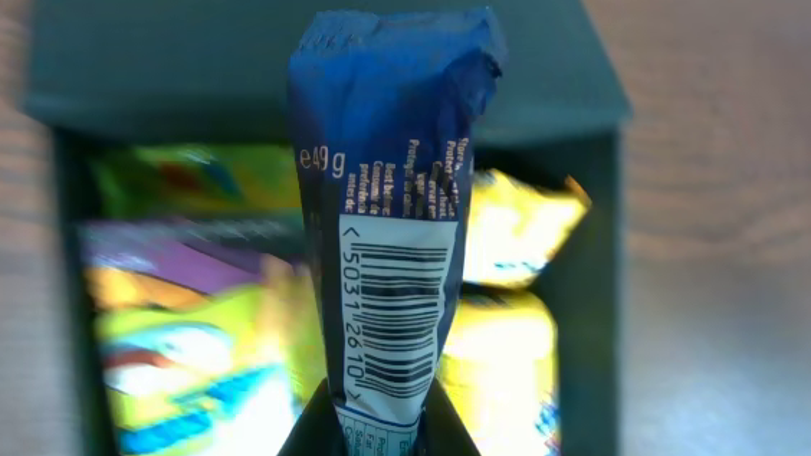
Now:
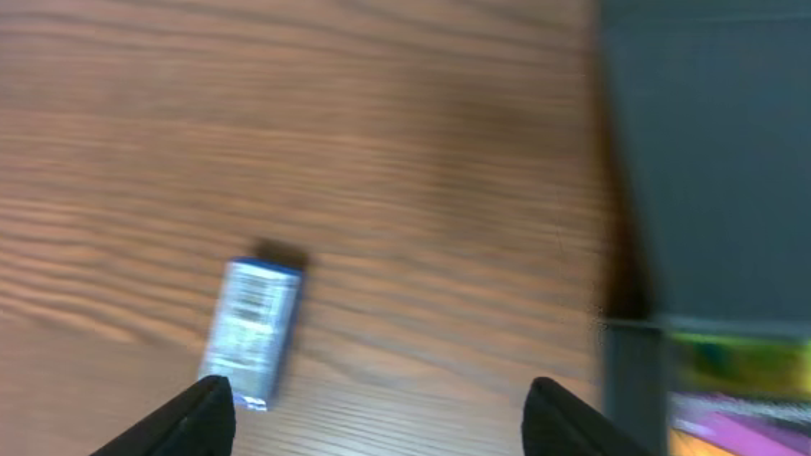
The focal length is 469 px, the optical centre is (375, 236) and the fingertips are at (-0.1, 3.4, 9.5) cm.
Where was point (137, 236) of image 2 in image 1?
out of view
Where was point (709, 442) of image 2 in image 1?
[154, 277]
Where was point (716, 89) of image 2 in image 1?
out of view
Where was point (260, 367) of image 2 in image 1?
out of view
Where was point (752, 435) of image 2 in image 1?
[200, 260]
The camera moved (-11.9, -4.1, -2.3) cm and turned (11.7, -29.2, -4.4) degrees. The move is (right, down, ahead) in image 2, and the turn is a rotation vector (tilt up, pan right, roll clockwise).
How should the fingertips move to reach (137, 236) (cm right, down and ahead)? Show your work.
In image 1: out of view, so can't triangulate
Estimated depth ≈ 29.5 cm
Right of the camera = (x - centre x) × depth / focal length = (137 - 375) × 29.5 / 469 = -15.0 cm
Down from the camera = (y - centre y) × depth / focal length = (236 - 236) × 29.5 / 469 = 0.0 cm
From the fingertips = (right, down, depth) - fingertips = (-15.0, 0.0, 29.5) - (-0.1, 3.4, 9.5) = (-14.9, -3.4, 20.0) cm
Between the fingers? no
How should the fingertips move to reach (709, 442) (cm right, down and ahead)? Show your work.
In image 1: (154, 277)
Lens distortion: small
Without the rotation = (154, 277) rotated by (-11.7, 29.2, 4.4) degrees = (399, 362)
Shift in x = 399 - 709 = -310 px
Pixels from centre = 399 - 375 = 24 px
Depth = (focal length × move right - pixels from centre × move ahead) / shift = (469 × (-11.9) - 24 × (-2.3)) / (-310) = (-5581.1 - (-55.2)) / (-310) = -5525.9 / (-310) = 17.8 cm
Right of the camera ≈ 12.9 cm
Down from the camera ≈ 7.9 cm
From the fingertips = (right, down, depth) - fingertips = (12.9, 7.9, 17.8) - (-0.1, 3.4, 9.5) = (13.0, 4.5, 8.3) cm
Between the fingers? no
